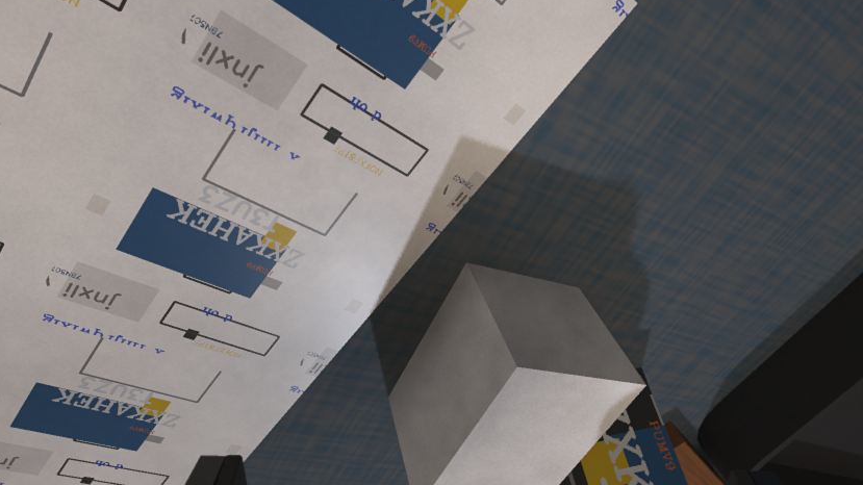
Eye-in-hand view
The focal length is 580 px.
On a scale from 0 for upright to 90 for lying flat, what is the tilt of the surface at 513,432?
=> 90°
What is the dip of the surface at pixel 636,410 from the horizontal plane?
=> 66°
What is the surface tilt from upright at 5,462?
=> 90°
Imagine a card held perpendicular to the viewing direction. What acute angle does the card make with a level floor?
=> 40°
